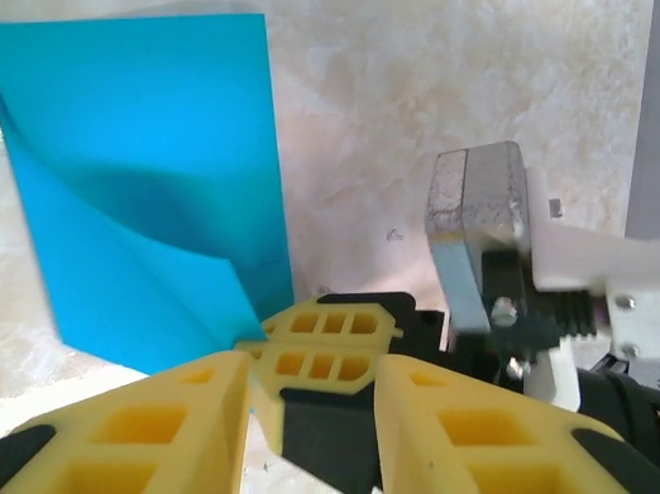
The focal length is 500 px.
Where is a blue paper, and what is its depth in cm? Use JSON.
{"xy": [138, 120], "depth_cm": 16.2}
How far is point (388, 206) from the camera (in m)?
0.259
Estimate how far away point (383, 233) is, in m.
0.259
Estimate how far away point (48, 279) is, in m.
0.150
